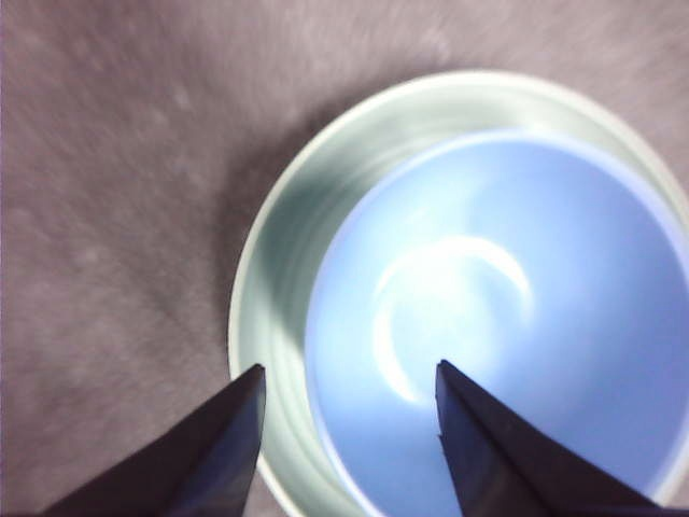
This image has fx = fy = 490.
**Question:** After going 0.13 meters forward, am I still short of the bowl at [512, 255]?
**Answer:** no

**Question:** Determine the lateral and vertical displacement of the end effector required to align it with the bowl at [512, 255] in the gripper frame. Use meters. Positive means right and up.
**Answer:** (0.066, 0.000)

